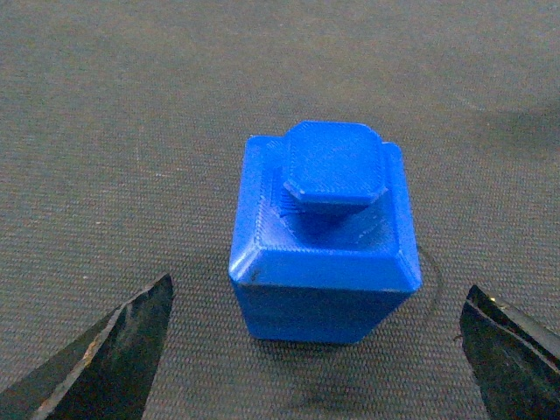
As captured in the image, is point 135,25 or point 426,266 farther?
point 135,25

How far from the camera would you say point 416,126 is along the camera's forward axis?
210 mm

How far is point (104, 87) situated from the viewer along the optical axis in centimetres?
21.7

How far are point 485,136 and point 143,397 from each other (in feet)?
0.705

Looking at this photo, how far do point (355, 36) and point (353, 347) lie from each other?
221 millimetres

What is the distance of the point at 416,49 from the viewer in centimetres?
25.2

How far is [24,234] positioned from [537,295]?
9.30 inches

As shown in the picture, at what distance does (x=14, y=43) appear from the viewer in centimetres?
23.6

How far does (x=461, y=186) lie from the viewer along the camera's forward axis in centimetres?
18.7

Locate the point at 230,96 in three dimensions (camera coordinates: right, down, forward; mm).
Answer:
(-35, -75, 217)

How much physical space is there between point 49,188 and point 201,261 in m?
0.090

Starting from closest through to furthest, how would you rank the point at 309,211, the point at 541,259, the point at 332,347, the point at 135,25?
the point at 309,211
the point at 332,347
the point at 541,259
the point at 135,25

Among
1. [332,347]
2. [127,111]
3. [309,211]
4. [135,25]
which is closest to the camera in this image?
[309,211]

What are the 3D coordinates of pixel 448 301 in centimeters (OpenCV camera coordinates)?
(7.0, 3.6, 15.4)

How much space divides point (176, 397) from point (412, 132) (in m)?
0.181

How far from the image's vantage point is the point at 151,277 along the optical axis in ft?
0.511

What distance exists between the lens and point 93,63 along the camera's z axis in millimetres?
230

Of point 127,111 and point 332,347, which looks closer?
point 332,347

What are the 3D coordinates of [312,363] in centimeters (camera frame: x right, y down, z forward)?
(1.0, 5.7, 13.8)

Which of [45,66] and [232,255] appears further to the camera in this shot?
[45,66]

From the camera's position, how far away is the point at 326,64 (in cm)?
23.8

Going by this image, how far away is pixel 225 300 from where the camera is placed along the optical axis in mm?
150

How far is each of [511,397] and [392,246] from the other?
4.2 cm
